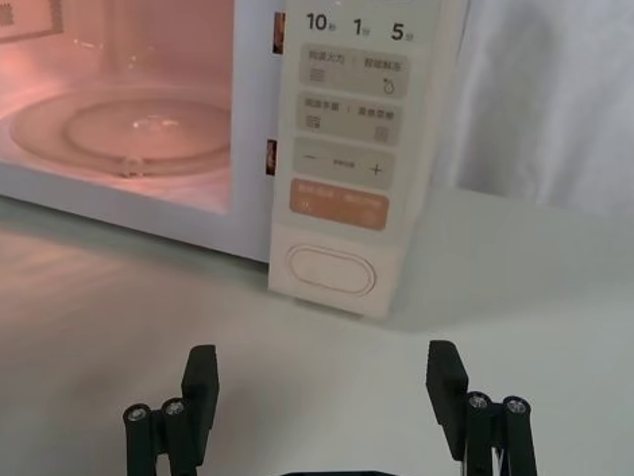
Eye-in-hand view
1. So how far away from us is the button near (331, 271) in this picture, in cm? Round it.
The button near (331, 271) sits about 33 centimeters away.
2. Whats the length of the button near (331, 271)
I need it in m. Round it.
About 0.06 meters, I think.
